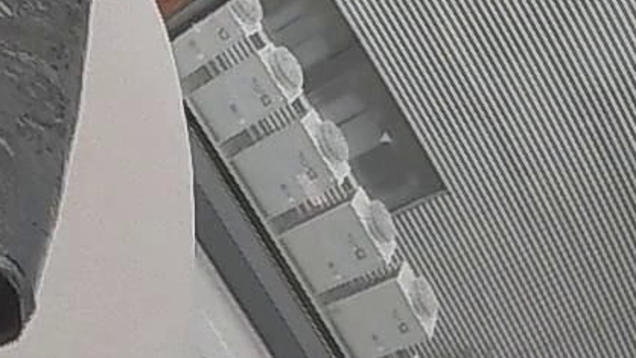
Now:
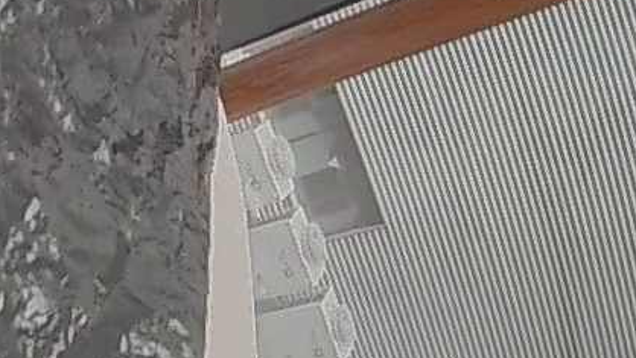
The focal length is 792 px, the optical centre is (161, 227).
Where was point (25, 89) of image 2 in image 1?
out of view
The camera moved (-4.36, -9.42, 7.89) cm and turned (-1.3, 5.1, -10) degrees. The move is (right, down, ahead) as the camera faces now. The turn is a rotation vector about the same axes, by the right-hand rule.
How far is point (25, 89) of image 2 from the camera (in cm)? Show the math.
Same point in image 1: out of view, so can't triangulate
Depth by eye ≈ 10.8 cm
